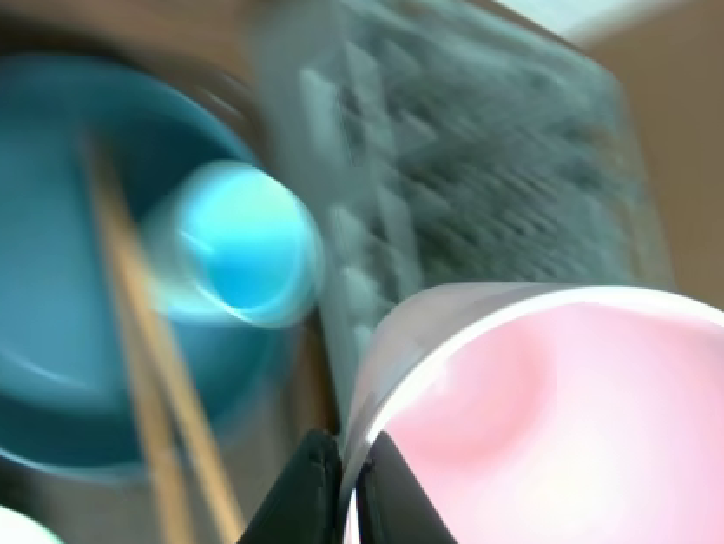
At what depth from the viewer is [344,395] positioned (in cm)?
38.1

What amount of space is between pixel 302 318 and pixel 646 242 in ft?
1.671

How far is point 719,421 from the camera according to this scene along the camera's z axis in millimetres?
115

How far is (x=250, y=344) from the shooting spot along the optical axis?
12.94 inches

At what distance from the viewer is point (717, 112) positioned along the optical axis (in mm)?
791

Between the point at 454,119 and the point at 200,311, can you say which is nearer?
the point at 200,311

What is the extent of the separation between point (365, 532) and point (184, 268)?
203 mm

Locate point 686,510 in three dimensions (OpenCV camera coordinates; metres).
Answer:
(0.068, 0.050, 0.120)

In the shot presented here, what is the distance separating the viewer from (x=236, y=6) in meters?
0.417

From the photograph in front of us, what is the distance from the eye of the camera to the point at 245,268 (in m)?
0.308

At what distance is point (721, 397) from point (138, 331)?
0.245 metres

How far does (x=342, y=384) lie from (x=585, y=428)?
25.4 centimetres

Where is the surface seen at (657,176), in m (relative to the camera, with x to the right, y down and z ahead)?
(0.437, -0.142, 0.847)

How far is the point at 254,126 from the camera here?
1.294 ft

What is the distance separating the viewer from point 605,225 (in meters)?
0.730

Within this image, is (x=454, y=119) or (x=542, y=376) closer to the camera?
(x=542, y=376)

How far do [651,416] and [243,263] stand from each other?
22.7 cm

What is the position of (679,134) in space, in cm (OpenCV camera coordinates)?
(45.8, -19.8, 82.3)

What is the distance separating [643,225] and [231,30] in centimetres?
55.5

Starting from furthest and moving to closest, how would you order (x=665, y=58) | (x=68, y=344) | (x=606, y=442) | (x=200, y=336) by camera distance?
(x=665, y=58), (x=200, y=336), (x=68, y=344), (x=606, y=442)

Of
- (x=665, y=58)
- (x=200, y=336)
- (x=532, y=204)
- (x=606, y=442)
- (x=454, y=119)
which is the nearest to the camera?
(x=606, y=442)

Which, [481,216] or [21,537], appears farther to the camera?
[481,216]

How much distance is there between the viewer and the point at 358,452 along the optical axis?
0.263 feet
